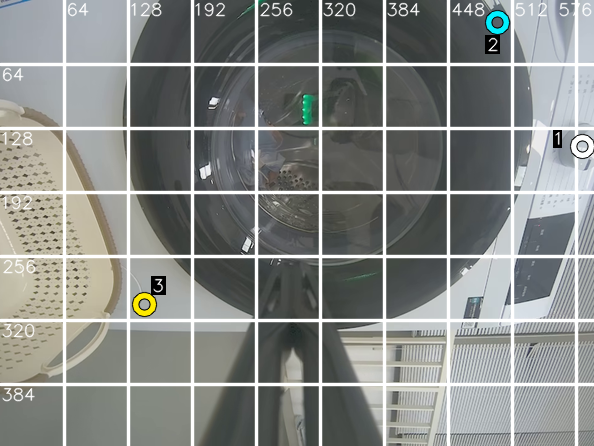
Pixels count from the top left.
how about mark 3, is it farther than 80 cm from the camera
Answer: no
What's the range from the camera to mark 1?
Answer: about 37 cm
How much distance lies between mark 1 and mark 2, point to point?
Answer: about 20 cm
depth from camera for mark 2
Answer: about 31 cm
